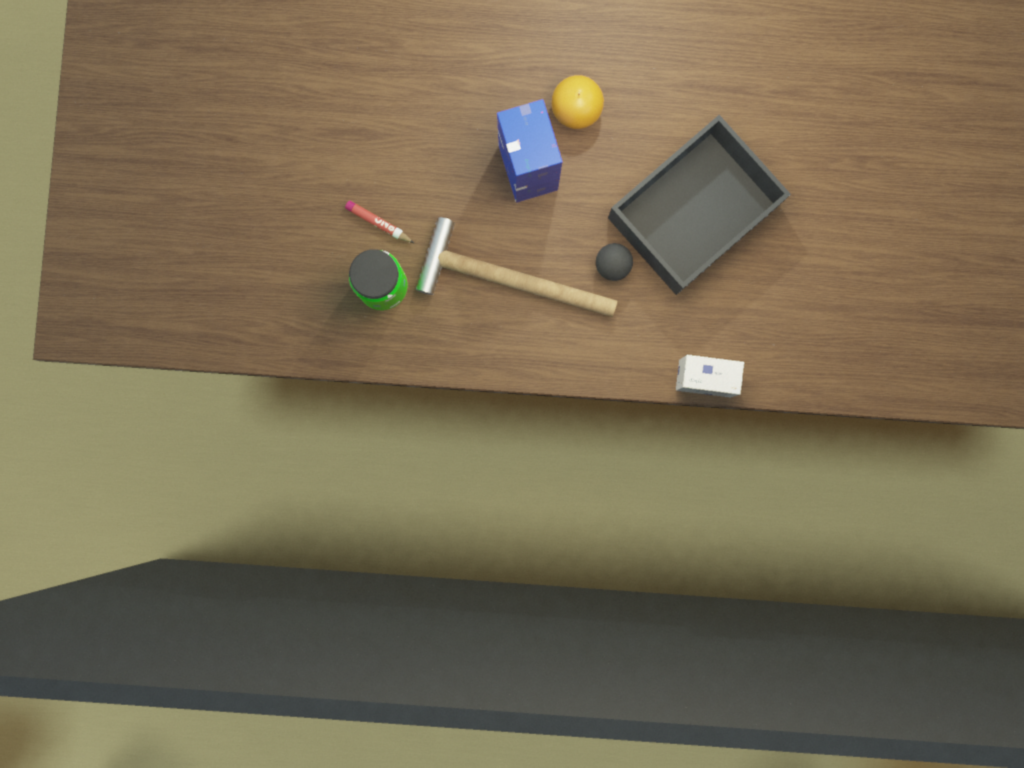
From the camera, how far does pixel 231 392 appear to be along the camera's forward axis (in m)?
2.499

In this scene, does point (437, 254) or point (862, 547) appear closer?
point (437, 254)

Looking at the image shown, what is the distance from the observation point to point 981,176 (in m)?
1.748

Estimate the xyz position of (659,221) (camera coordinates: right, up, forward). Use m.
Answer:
(0.216, 0.238, 1.741)

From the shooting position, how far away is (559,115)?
170.7 centimetres

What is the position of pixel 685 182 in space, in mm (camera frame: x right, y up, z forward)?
(255, 296, 1745)

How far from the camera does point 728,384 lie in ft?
5.414

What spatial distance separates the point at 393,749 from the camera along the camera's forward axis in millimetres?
2448

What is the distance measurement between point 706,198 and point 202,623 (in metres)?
0.935

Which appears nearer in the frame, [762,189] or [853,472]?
[762,189]

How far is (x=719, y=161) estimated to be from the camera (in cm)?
174.7

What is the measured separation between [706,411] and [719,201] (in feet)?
2.707

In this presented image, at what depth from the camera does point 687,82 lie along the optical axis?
1758 millimetres

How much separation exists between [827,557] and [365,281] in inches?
51.44

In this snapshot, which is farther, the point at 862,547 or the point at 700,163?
the point at 862,547

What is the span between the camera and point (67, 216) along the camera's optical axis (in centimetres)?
174.7

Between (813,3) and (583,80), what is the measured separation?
378mm
